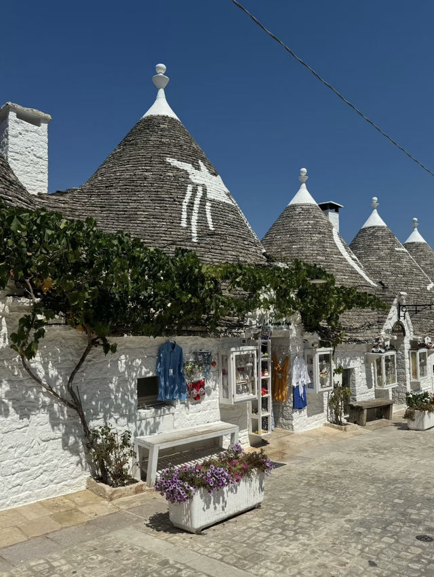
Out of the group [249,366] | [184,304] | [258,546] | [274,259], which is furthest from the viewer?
[274,259]

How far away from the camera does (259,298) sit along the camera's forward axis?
917cm

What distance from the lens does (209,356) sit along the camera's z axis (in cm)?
874

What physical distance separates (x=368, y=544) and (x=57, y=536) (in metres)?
3.40

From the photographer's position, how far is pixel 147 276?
7156 mm

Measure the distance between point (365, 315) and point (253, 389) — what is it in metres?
6.44

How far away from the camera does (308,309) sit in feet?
36.0

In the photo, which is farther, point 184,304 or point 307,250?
point 307,250

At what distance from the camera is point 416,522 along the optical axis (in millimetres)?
5789

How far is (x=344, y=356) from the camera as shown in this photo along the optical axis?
12.9m

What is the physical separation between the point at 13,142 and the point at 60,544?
8.03 meters

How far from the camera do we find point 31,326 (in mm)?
5875

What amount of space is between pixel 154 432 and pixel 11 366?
2.65m

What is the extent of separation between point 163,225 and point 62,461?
529 centimetres

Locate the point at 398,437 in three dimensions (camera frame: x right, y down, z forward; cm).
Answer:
(410, 338, 1094)

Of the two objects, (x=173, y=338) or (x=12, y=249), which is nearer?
(x=12, y=249)

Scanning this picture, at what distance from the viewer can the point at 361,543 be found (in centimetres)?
522

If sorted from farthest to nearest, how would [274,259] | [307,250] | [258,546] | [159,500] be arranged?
[307,250]
[274,259]
[159,500]
[258,546]

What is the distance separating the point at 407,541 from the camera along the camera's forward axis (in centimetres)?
526

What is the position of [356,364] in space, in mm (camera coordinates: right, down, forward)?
(3842, 2103, 13344)

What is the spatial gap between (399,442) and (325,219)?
27.0ft

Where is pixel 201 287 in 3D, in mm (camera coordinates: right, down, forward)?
(-245, -16, 7777)

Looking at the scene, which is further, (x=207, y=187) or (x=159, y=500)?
(x=207, y=187)
